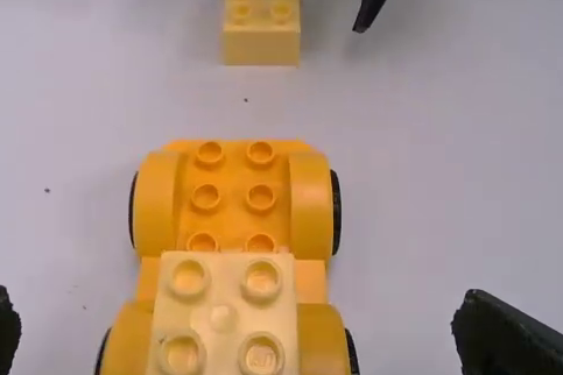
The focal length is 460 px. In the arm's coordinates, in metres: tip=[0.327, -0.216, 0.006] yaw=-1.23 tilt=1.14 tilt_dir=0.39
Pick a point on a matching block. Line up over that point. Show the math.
Matching block: pixel (222, 332)
Spot straight below the gripper: (235, 320)
Offset right in the picture ≈ -0.003 m
Offset up in the picture ≈ -0.002 m
Picture right, in the arm's axes = (cos(yaw), sin(yaw)) = (cos(-1.23), sin(-1.23)) = (0.334, -0.942)
Picture up, in the arm's axes = (-sin(yaw), cos(yaw)) = (0.942, 0.334)
Move = offset right × picture right + offset up × picture up = -0.003 × (0.334, -0.942) + (-0.002) × (0.942, 0.334) = (-0.003, 0.002) m
Target = tip + move = (0.327, -0.216) + (-0.003, 0.002) = (0.324, -0.214) m
Length of the move = √((-0.003)² + 0.002²) = 0.004 m
Lined up before moving (within 0.02 m)? 0.004 < 0.02, so yes
